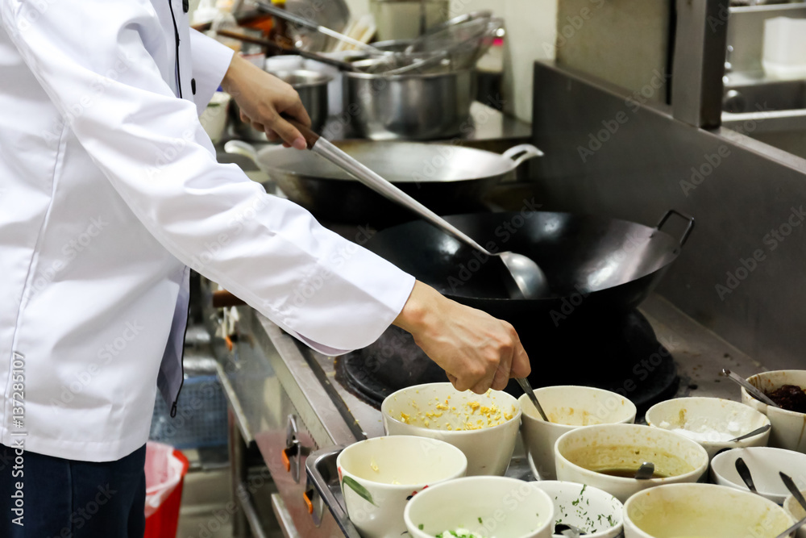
Going straight from the bowl of chopped garlic at x=458, y=422 to the metal ladle at x=513, y=263 covers 0.8ft.
Of the stainless steel pot at x=396, y=164 and the bowl of chopped garlic at x=458, y=422, the one sitting further away is the stainless steel pot.
The camera is separated from the white ceramic bowl at x=627, y=456 by 4.2ft.
The distance between the camera and the metal pan at x=558, y=251 comes out to 5.4ft.
Comparing pixel x=696, y=126 with pixel x=58, y=384, the nearer to the camera is pixel x=58, y=384.
